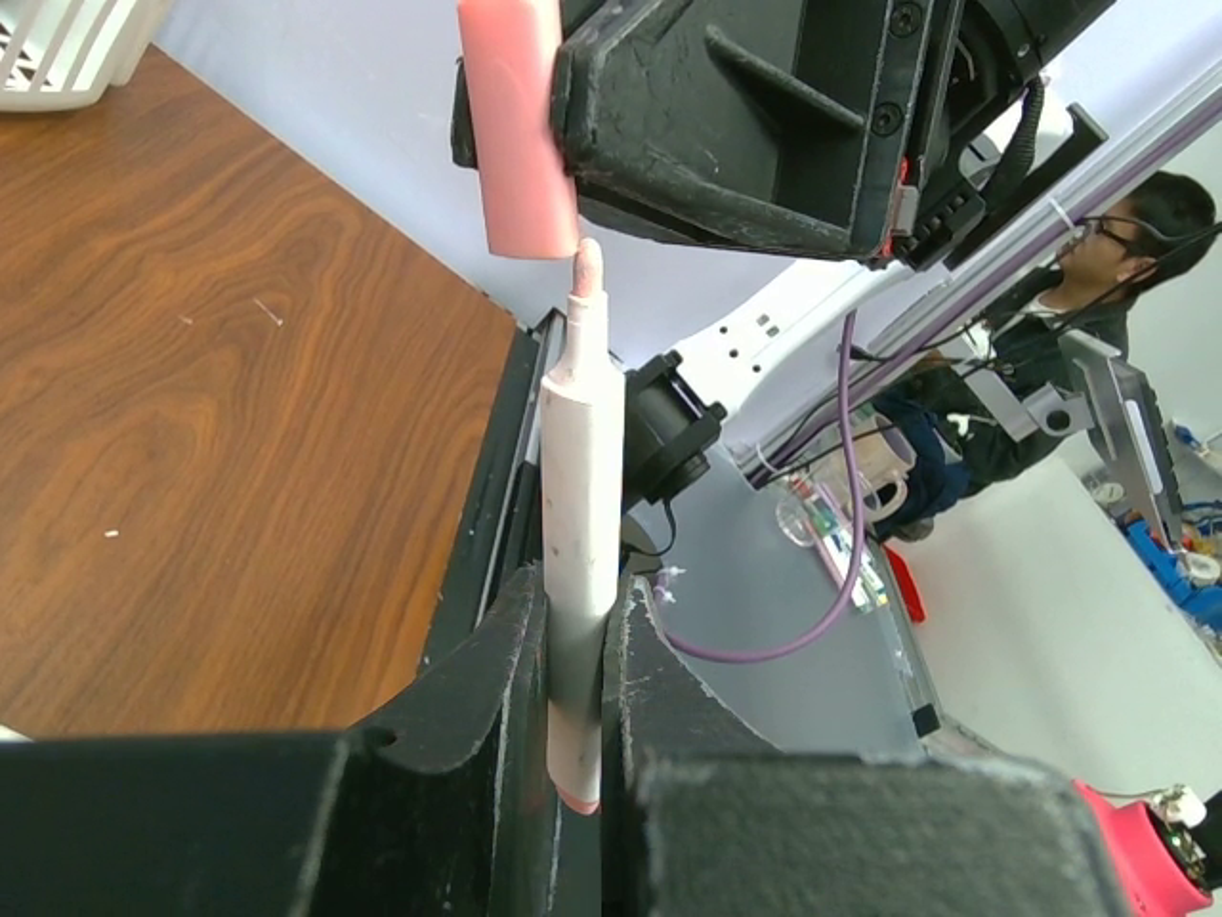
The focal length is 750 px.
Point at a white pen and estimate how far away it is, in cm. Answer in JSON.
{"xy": [583, 390], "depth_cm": 10.4}
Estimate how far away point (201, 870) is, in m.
0.030
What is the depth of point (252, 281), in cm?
51.1
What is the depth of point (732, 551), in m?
0.747
